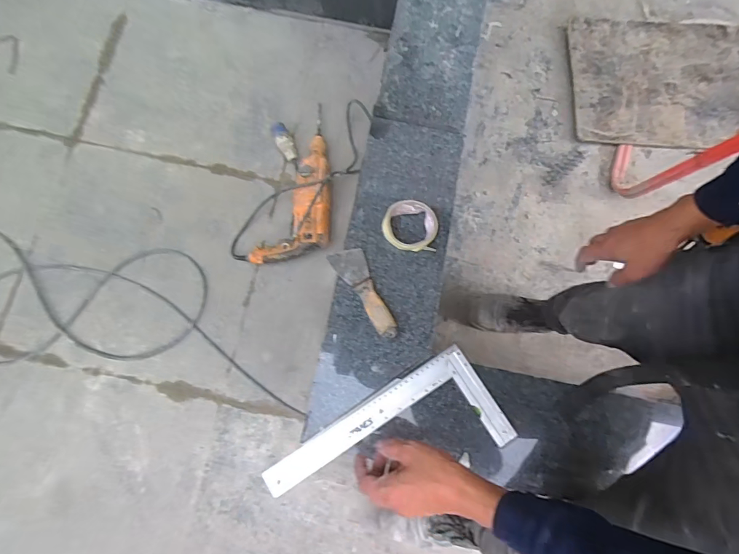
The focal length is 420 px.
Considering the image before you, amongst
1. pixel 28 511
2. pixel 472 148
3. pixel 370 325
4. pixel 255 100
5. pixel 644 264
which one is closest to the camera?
pixel 644 264

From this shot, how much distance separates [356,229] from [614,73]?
4.503 feet

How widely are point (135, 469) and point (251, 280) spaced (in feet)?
1.78

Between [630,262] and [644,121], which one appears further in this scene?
[644,121]

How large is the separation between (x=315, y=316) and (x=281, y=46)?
86.5 cm

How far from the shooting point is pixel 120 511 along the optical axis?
1.01 metres

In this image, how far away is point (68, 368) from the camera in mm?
1067

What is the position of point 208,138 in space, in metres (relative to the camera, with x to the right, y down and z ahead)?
(-0.475, -0.409, 1.231)

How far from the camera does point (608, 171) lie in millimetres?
1450

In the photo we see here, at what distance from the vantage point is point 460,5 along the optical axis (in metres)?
0.84

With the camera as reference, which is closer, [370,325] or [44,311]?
[370,325]

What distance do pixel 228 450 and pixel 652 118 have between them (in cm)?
174.9

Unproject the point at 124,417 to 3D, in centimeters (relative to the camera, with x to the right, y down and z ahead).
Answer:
(-62.1, 35.6, 105.7)

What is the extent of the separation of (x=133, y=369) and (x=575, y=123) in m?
1.63

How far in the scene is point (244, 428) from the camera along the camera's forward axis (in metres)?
1.05

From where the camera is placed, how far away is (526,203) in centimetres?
141.6

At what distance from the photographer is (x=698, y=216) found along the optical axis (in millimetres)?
467

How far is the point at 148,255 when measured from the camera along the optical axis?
3.757ft

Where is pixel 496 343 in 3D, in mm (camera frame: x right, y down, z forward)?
(395, 207, 1286)

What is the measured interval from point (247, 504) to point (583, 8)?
204.6cm

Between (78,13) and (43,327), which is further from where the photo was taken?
(78,13)

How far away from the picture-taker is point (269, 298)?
3.679ft

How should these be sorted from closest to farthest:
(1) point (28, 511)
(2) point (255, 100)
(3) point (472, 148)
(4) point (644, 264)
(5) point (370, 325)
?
1. (4) point (644, 264)
2. (5) point (370, 325)
3. (1) point (28, 511)
4. (2) point (255, 100)
5. (3) point (472, 148)
